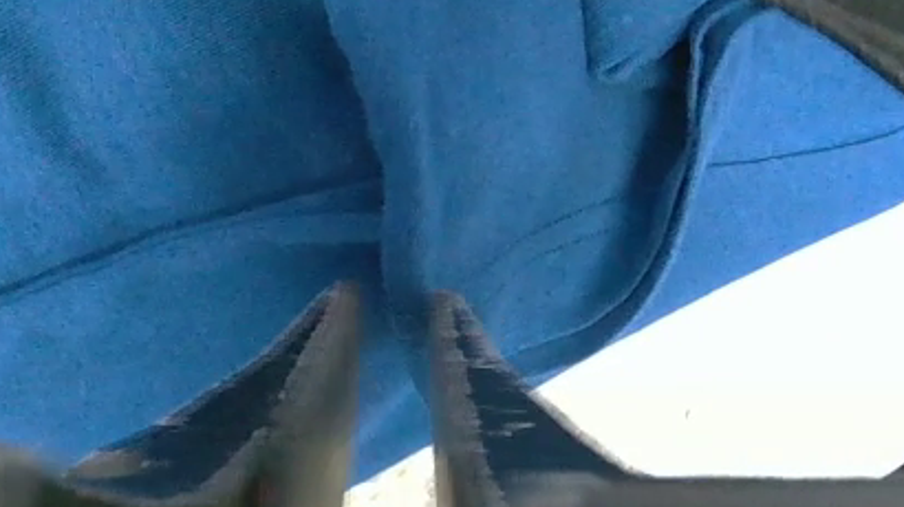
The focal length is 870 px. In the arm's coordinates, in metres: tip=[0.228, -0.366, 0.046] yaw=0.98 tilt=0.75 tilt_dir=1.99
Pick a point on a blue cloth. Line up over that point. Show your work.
Blue cloth: pixel (168, 3)
Going straight down, the gripper lands at: (372, 291)
Error right in the image ≈ -0.030 m
Error up in the image ≈ 0.051 m
Image right, in the arm's axes = (cos(yaw), sin(yaw)) = (cos(0.98), sin(0.98)) = (0.557, 0.830)
Image up, in the arm's axes = (-sin(yaw), cos(yaw)) = (-0.830, 0.557)
Move = error right × image right + error up × image up = -0.030 × (0.557, 0.830) + 0.051 × (-0.830, 0.557) = (-0.059, 0.004) m
Goal = tip + move = (0.228, -0.366) + (-0.059, 0.004) = (0.169, -0.362) m
Length of the move = √((-0.059)² + 0.004²) = 0.059 m
Lined up before moving (within 0.02 m)? 0.059 ≥ 0.02, so no
